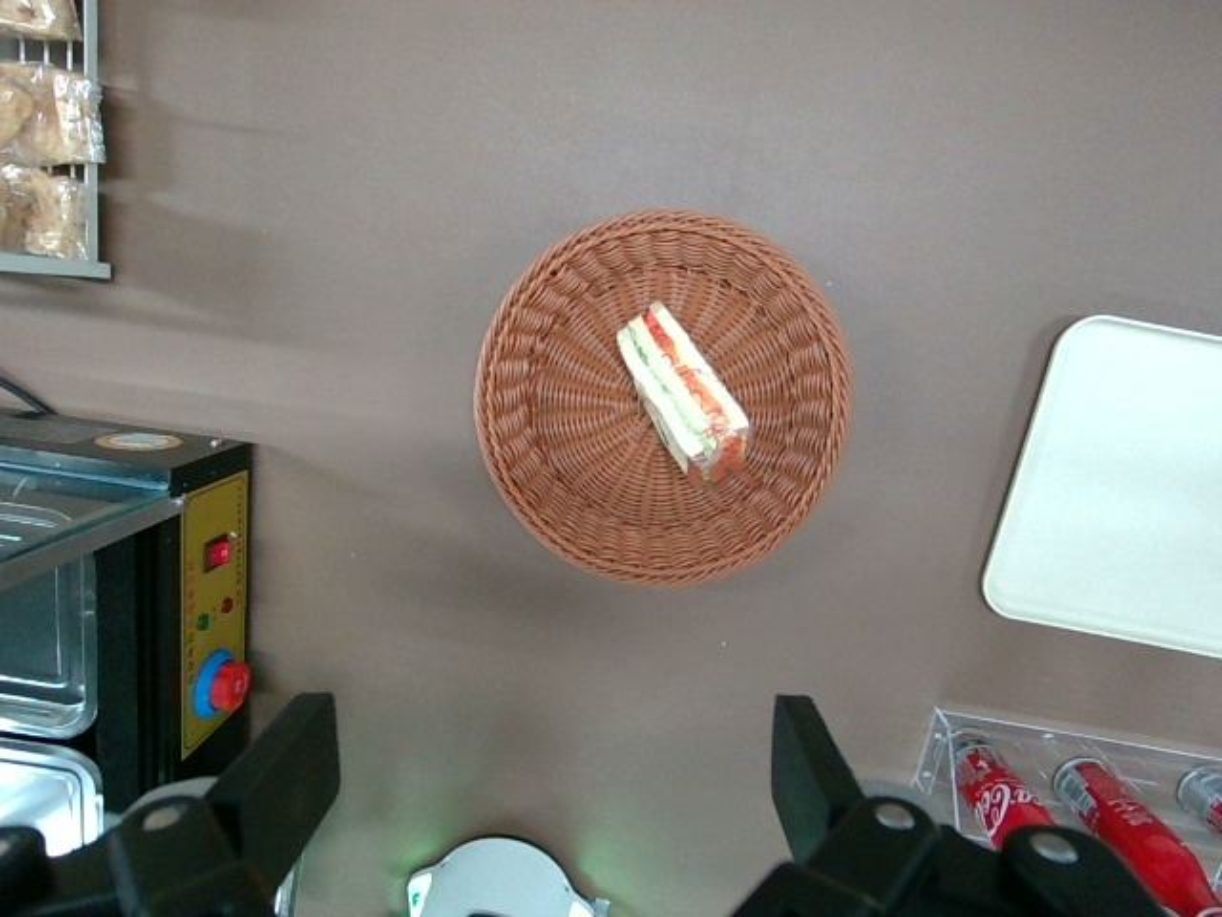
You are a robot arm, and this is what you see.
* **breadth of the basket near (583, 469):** 0.289m.
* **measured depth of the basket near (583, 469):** 0.634m.
